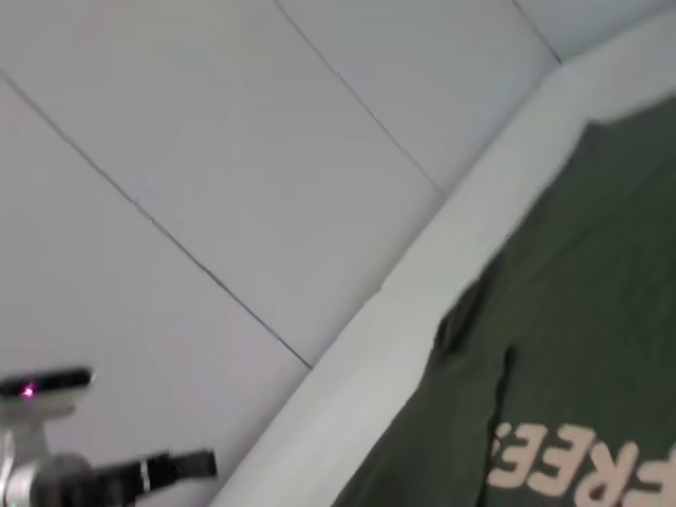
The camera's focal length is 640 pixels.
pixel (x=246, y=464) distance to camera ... 0.877 metres
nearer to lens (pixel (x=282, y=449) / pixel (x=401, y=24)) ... pixel (x=282, y=449)
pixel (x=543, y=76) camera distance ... 1.248 metres
